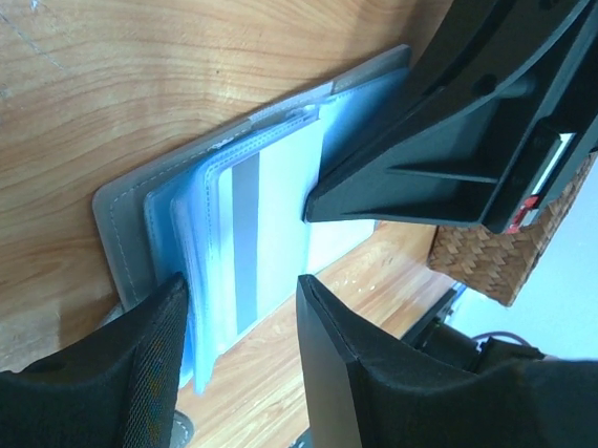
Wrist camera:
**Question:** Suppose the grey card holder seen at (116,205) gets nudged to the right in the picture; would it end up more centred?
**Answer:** yes

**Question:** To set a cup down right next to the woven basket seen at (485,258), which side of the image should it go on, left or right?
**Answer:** right

